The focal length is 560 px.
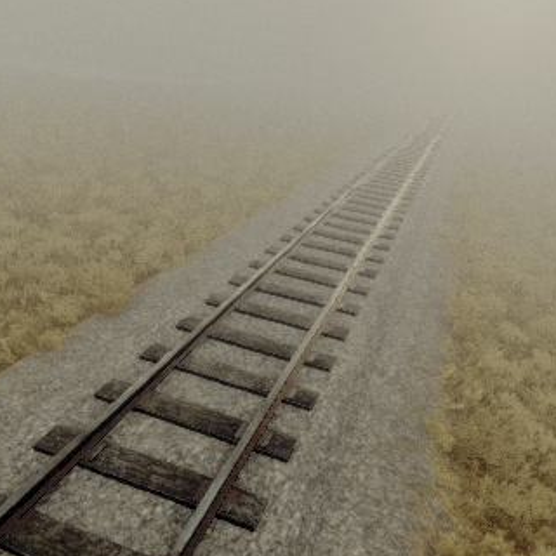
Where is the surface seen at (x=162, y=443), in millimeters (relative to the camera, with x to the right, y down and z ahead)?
(-1296, 1854, 6100)

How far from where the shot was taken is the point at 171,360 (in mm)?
7390

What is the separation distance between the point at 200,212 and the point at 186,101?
30566 millimetres

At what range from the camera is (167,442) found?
614cm

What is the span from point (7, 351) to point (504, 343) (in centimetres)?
902

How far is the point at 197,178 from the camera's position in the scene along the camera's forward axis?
20.2 metres

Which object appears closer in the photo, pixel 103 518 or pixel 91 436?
pixel 103 518

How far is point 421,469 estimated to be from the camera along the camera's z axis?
6679 millimetres

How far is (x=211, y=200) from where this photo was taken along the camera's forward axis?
1646 centimetres

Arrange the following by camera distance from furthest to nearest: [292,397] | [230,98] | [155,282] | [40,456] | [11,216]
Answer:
[230,98]
[11,216]
[155,282]
[292,397]
[40,456]

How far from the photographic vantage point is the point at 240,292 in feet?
31.8

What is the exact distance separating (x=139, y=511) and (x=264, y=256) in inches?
303

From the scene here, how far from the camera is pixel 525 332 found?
35.7 feet

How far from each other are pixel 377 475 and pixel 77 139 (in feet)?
71.6

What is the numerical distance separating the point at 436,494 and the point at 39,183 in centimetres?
1480

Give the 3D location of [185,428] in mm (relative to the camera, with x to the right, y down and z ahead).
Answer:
(-1095, 1760, 6408)

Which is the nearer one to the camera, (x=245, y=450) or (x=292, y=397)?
(x=245, y=450)

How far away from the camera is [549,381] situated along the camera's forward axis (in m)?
9.60

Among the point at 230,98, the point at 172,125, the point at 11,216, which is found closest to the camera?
the point at 11,216

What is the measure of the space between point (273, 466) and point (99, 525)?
1.92 meters
